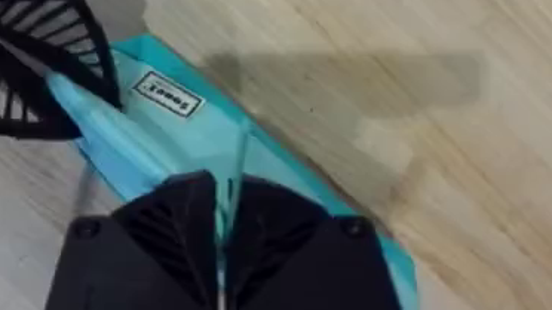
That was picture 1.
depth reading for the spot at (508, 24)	327 mm
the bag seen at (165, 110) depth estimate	260 mm
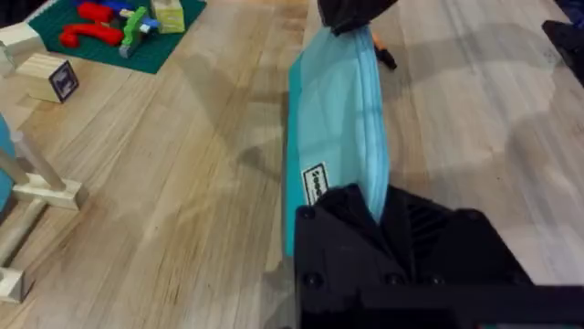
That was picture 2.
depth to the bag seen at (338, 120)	213 mm
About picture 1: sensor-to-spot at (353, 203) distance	332 mm
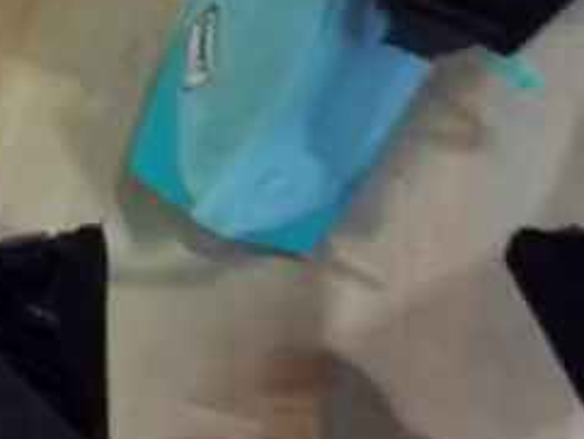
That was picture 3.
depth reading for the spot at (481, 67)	409 mm
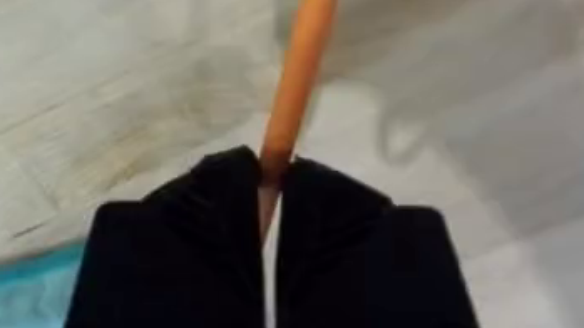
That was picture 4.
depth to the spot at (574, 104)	336 mm
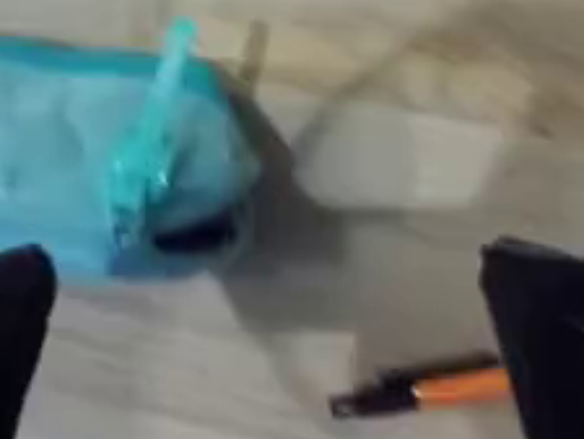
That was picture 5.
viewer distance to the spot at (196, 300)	373 mm
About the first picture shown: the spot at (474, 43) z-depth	327 mm
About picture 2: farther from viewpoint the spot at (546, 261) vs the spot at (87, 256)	The spot at (546, 261)
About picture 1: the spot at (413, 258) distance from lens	338 mm
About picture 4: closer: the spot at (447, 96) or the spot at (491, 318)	The spot at (447, 96)
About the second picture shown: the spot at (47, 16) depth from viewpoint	379 mm
